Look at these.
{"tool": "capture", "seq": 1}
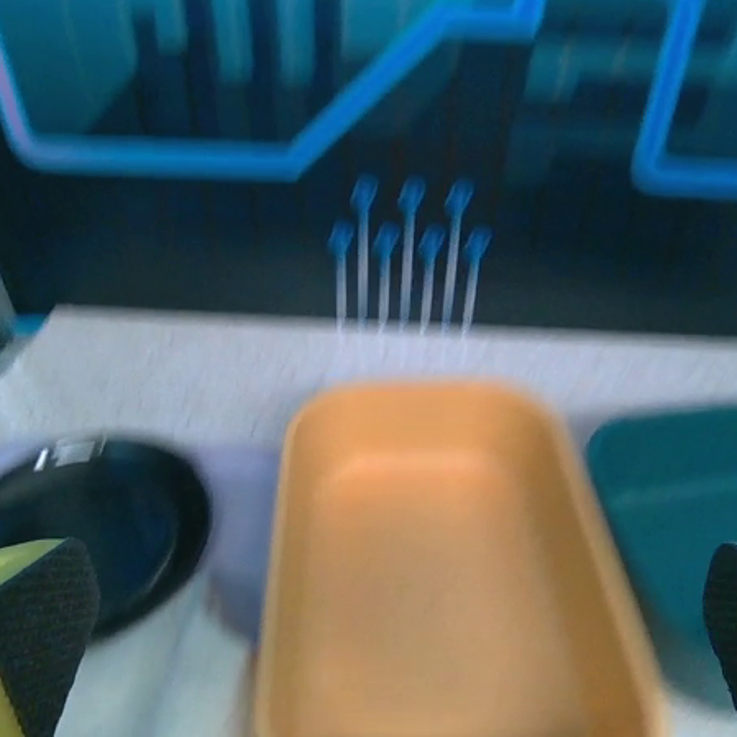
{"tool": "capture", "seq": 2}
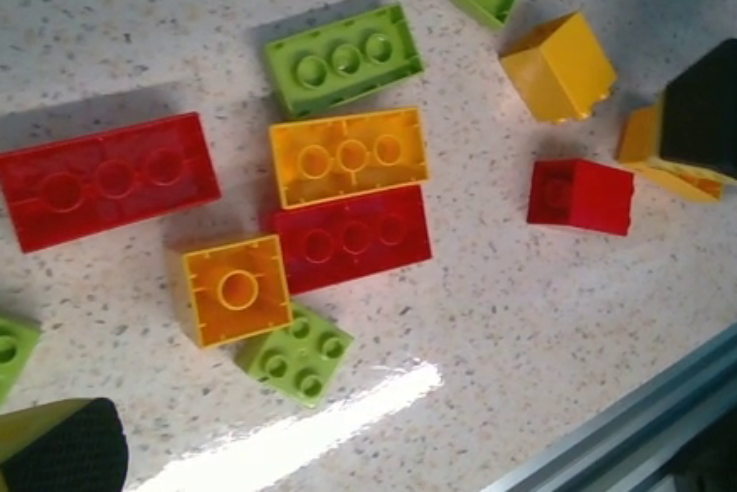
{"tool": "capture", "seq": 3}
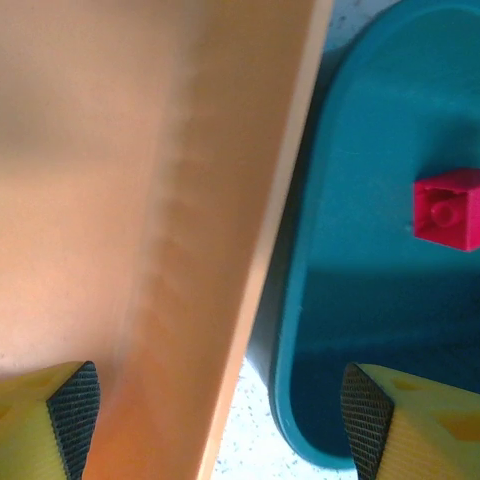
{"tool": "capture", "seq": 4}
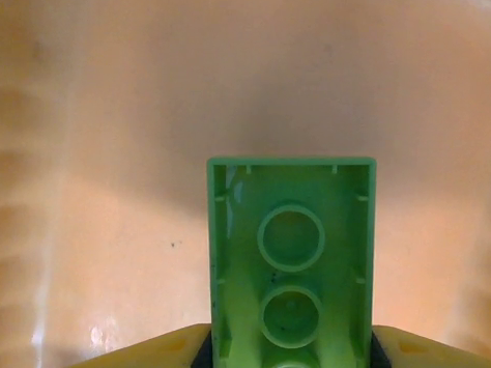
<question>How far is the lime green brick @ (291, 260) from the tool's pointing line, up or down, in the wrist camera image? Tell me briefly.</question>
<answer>The lime green brick @ (291, 260) is 2.0 centimetres up.</answer>
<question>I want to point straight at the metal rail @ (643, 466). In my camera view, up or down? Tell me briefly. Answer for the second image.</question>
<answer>Shift down, then it points at the metal rail @ (643, 466).</answer>
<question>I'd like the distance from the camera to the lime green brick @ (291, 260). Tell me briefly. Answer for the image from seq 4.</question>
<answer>8.8 centimetres or so.</answer>
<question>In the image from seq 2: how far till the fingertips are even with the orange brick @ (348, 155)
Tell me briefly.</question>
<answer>Roughly 16.9 centimetres ahead of the tips.</answer>
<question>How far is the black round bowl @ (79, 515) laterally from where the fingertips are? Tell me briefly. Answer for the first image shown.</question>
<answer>It's 19.0 centimetres to the left.</answer>
